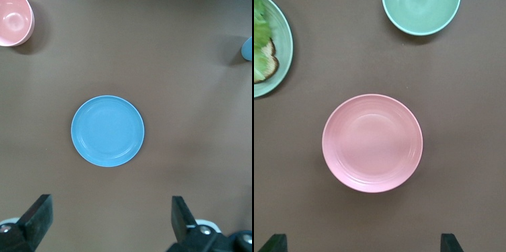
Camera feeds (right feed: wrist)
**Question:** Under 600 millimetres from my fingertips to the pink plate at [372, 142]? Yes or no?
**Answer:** Yes.

